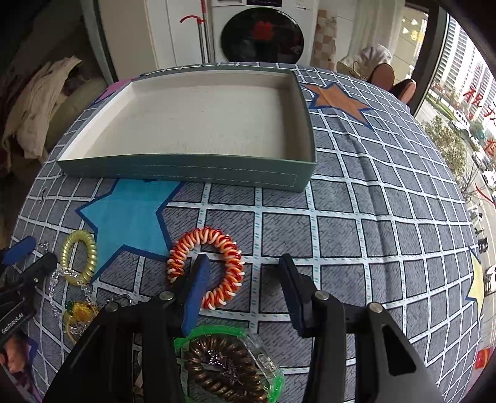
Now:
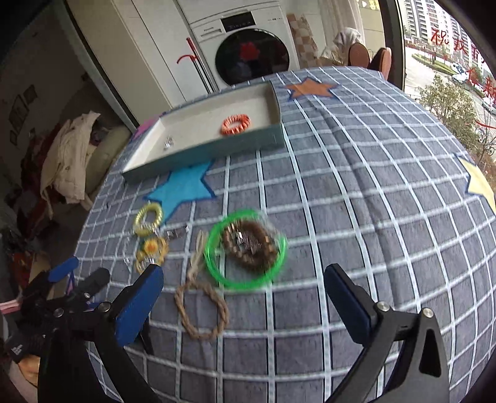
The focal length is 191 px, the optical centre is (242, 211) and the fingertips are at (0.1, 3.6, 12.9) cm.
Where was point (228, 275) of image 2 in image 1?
[193, 394]
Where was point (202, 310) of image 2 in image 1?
out of view
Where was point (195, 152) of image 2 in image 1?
[160, 164]
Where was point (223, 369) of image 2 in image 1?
out of view
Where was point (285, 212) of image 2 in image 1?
[287, 323]
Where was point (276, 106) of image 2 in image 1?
[302, 116]
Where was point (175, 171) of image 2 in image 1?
[124, 180]
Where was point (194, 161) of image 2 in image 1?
[154, 175]
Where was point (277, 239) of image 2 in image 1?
[272, 378]
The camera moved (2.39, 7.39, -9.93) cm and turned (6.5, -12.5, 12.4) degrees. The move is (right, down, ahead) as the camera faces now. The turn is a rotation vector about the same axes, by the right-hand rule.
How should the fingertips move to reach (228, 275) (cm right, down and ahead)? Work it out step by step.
Same point in image 1: (193, 394)
Lens distortion: too large to triangulate
Depth by eye ≈ 16.7 cm
Right of the camera ≈ -1.3 cm
Down from the camera ≈ 5.8 cm
From the fingertips = (right, down, depth) − fingertips = (-1.3, 5.8, 16.7) − (0.1, 3.6, 12.9) = (-1.4, 2.2, 3.8) cm
Would closing now pinch that exact spot? no
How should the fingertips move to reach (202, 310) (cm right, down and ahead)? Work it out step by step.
Same point in image 1: out of view, so can't triangulate
Depth by eye ≈ 15.4 cm
Right of the camera ≈ -3.6 cm
Down from the camera ≈ 8.9 cm
From the fingertips = (right, down, depth) − fingertips = (-3.6, 8.9, 15.4) − (0.1, 3.6, 12.9) = (-3.7, 5.3, 2.5) cm
Would closing now pinch that exact spot? no
